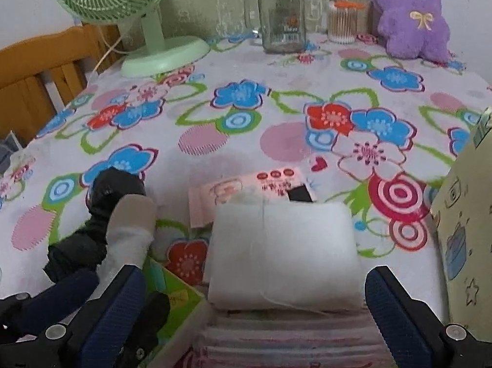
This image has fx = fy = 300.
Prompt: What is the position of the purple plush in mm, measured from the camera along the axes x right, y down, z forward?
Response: 261, -292, 380

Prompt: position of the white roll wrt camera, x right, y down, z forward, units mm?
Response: 17, 38, 165

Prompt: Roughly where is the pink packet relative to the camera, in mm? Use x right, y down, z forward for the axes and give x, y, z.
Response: -2, 2, 225

